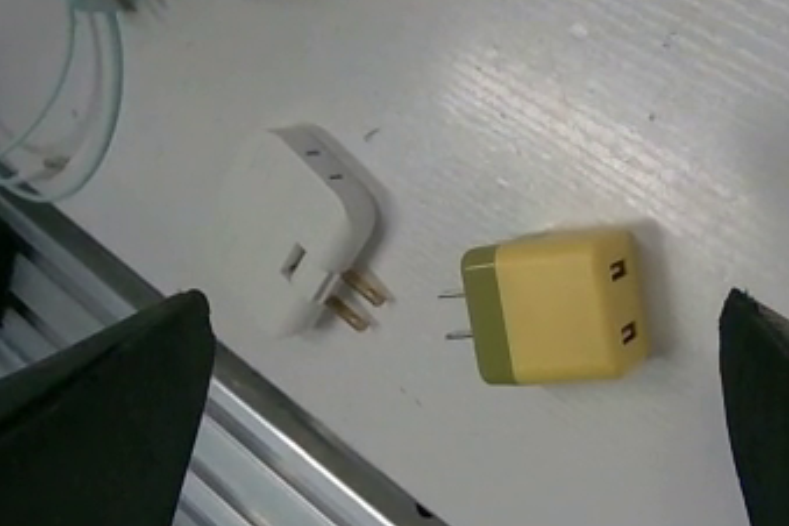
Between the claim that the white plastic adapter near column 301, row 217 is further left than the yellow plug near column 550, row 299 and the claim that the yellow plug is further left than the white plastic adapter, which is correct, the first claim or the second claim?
The first claim.
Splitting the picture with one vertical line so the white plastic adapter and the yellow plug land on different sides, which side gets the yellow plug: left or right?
Right.
